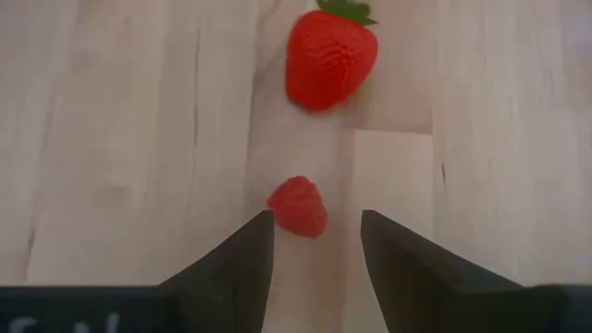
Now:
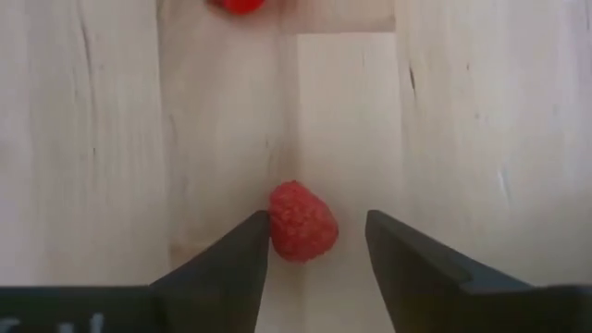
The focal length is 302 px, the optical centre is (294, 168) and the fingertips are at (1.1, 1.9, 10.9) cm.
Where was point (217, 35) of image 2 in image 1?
[295, 123]
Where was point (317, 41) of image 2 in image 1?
[370, 135]
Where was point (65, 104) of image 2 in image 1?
[174, 162]
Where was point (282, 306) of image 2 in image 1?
out of view
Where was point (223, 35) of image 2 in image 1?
[299, 123]
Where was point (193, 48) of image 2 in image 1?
[276, 130]
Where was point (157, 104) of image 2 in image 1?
[243, 168]
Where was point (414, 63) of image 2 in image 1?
[446, 160]
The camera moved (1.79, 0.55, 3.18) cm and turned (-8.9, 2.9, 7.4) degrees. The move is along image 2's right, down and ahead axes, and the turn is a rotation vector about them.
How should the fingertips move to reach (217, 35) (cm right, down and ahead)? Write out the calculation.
Match in image 1: (295, 123)
Lens distortion: small
Without the rotation = (295, 123) rotated by (8.9, -2.9, -7.4) degrees = (270, 75)
Shift in x = 270 − 217 = 53 px
Pixels from centre = 270 − 294 = -24 px
Depth = (focal length × move right − pixels from centre × move ahead) ÷ shift = (302 × 1.79 − (-24) × 3.18) ÷ 53 = (540.58 − (-76.32)) ÷ 53 = 616.9 ÷ 53 = 11.6 cm
Right of the camera = (x − centre x) × depth ÷ focal length = (217 − 294) × 11.6 ÷ 302 = -3.0 cm
Down from the camera = (y − centre y) × depth ÷ focal length = (35 − 168) × 11.6 ÷ 302 = -5.1 cm
Offset = (right, down, depth) − fingertips = (-3.0, -5.1, 11.6) − (1.1, 1.9, 10.9) = (-4.1, -7.0, 0.7) cm
Is that point where the fingertips would close? no
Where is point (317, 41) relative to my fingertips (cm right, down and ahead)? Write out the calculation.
Match in image 1: (370, 135)
Lens distortion: small
Without the rotation = (370, 135) rotated by (8.9, -2.9, -7.4) degrees = (348, 78)
Shift in y = 78 − 41 = 37 px
Pixels from centre = 78 − 168 = -90 px
Depth = (focal length × move down − pixels from centre × move ahead) ÷ shift = (302 × 0.55 − (-90) × 3.18) ÷ 37 = (166.1 − (-286.2)) ÷ 37 = 452.3 ÷ 37 = 12.2 cm
Right of the camera = (x − centre x) × depth ÷ focal length = (317 − 294) × 12.2 ÷ 302 = 0.9 cm
Down from the camera = (y − centre y) × depth ÷ focal length = (41 − 168) × 12.2 ÷ 302 = -5.1 cm
Offset = (right, down, depth) − fingertips = (0.9, -5.1, 12.2) − (1.1, 1.9, 10.9) = (-0.2, -7.0, 1.3) cm
Is that point where the fingertips would close? no
